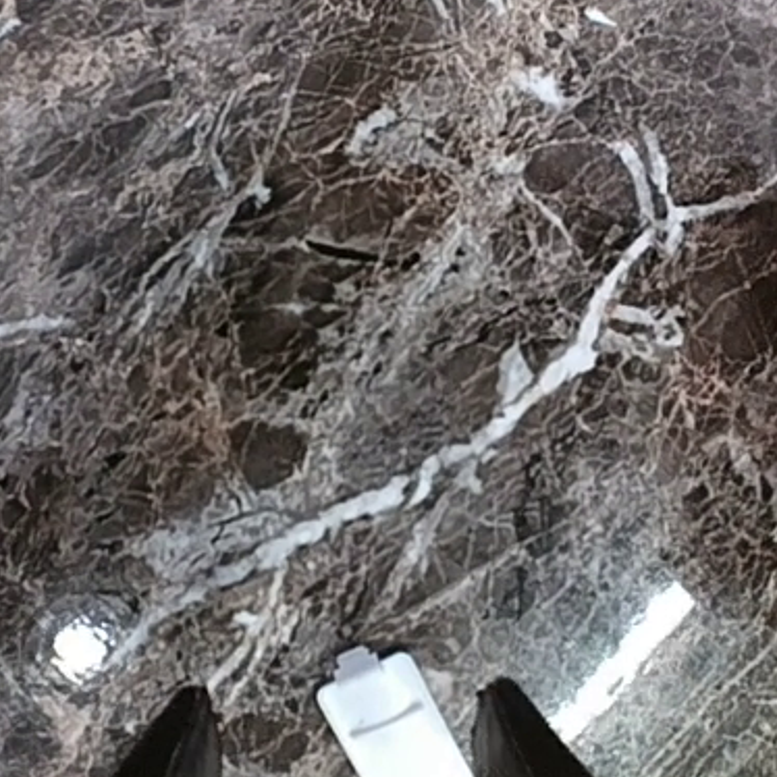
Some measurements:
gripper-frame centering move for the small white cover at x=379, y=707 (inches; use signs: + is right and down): [0.3, 2.1]
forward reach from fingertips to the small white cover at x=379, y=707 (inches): 1.6
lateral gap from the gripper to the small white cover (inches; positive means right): 0.3
